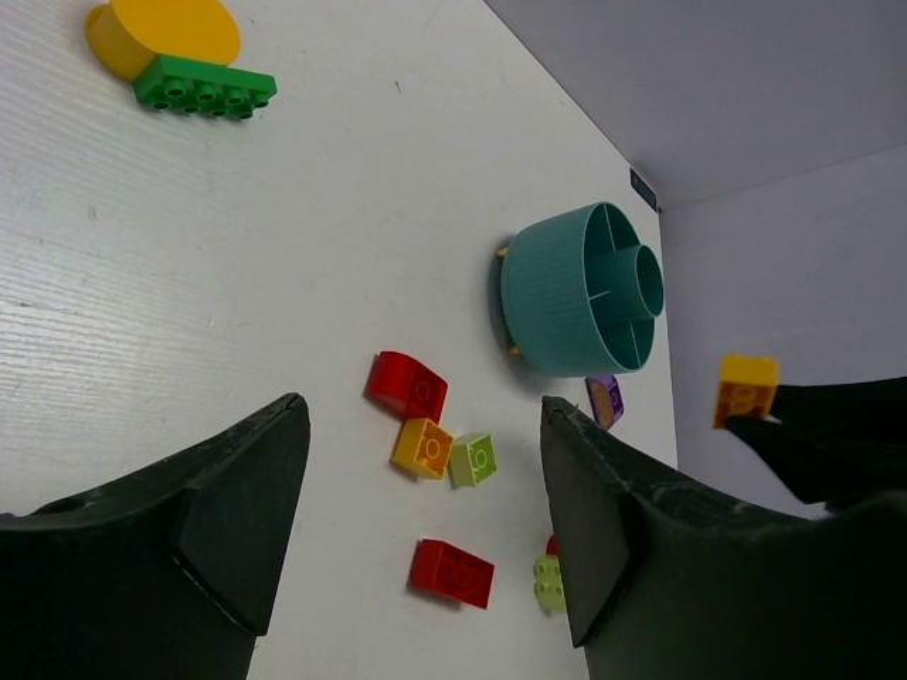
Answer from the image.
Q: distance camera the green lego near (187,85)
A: Roughly 26.9 cm.
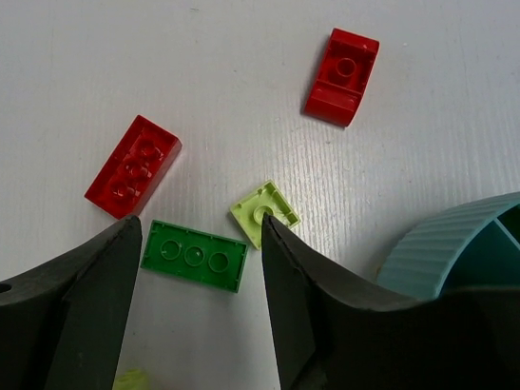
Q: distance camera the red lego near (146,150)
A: Roughly 24.5 cm.
